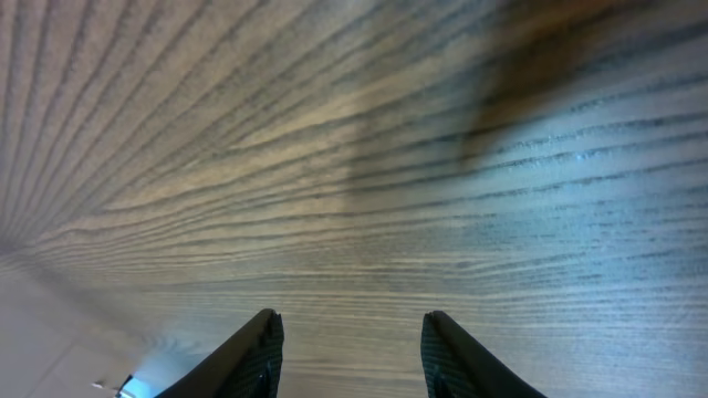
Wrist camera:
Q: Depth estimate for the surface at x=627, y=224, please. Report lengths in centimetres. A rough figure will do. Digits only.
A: 9
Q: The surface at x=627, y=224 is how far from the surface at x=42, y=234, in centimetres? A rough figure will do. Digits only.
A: 40
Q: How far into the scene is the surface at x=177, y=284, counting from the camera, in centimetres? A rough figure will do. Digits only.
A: 26
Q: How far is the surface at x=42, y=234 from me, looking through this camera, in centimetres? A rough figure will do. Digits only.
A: 30
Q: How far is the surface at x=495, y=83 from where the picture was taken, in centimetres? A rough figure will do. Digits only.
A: 8
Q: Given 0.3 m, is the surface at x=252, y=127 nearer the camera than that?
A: Yes
